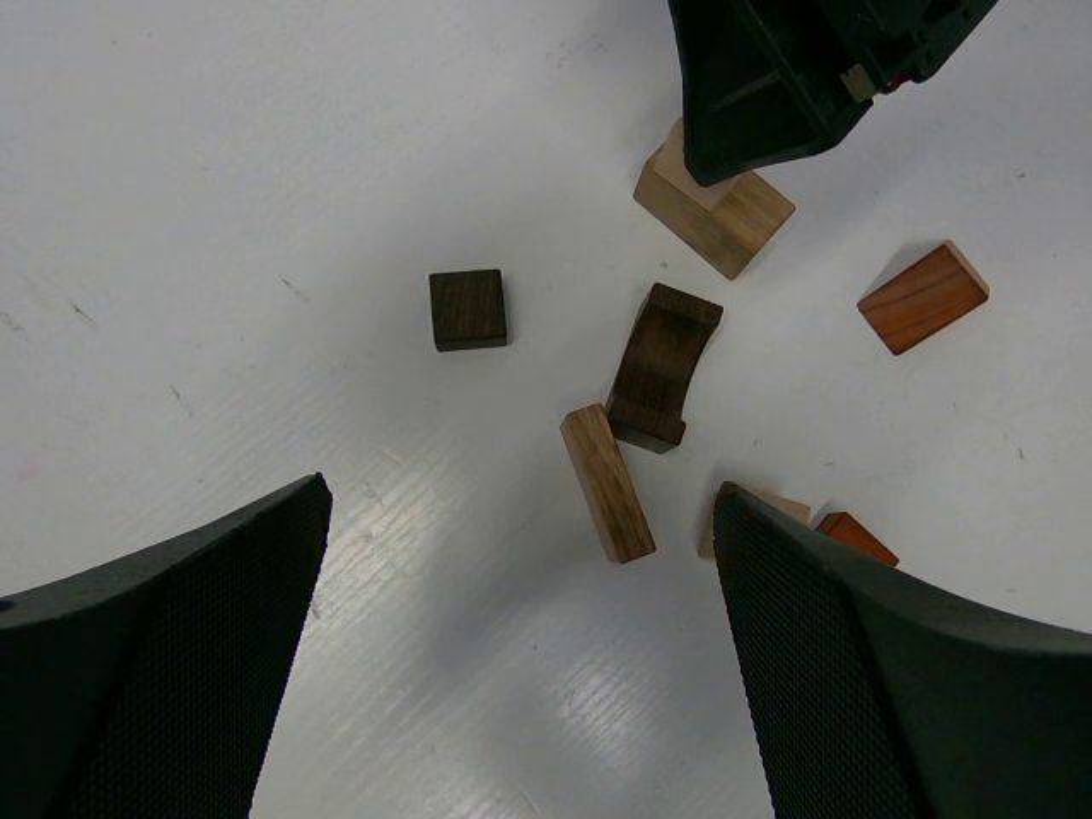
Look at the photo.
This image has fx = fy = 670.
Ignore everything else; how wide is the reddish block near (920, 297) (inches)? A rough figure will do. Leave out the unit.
1

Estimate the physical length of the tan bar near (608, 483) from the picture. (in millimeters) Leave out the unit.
59

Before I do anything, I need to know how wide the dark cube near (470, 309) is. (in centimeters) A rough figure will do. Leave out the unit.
3

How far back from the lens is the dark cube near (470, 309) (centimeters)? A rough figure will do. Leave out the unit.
27

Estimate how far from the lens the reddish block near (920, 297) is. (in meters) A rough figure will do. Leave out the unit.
0.29

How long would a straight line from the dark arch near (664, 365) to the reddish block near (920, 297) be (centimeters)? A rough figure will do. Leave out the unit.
12

